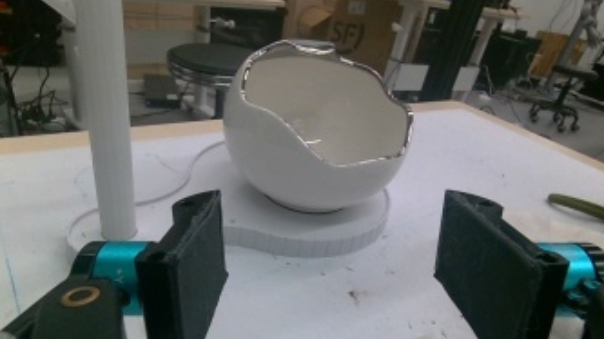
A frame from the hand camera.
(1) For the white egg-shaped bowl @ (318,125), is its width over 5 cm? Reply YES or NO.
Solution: YES
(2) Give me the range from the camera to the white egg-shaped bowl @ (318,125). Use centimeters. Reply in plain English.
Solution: Along the camera's viewing axis, the white egg-shaped bowl @ (318,125) is 33.5 cm out.
